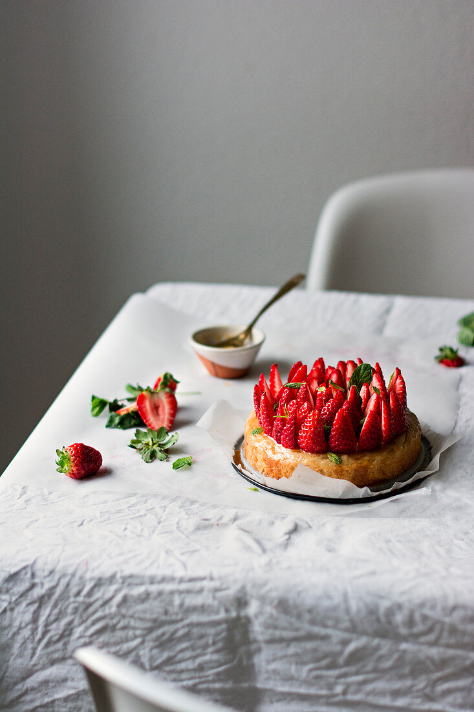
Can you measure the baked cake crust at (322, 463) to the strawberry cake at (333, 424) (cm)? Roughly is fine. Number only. 4
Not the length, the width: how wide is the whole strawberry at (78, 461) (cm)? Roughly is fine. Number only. 3
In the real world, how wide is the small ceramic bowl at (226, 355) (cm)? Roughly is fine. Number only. 7
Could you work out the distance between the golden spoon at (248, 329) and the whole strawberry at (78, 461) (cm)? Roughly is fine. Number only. 34
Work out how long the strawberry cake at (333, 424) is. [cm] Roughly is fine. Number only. 15
